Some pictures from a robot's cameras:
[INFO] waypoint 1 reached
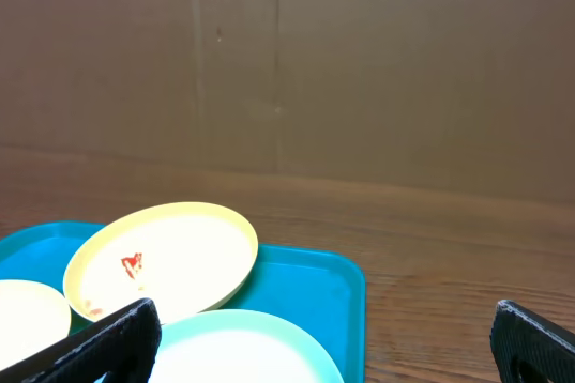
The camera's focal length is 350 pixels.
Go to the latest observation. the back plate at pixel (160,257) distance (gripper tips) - 347 mm
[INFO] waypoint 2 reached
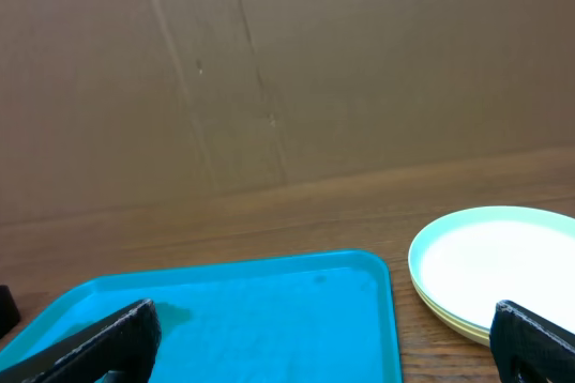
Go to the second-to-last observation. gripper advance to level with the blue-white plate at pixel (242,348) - 132 mm
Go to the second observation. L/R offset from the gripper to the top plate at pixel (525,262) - Right by 199 mm
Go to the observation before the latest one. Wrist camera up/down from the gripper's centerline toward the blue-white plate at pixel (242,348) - Down
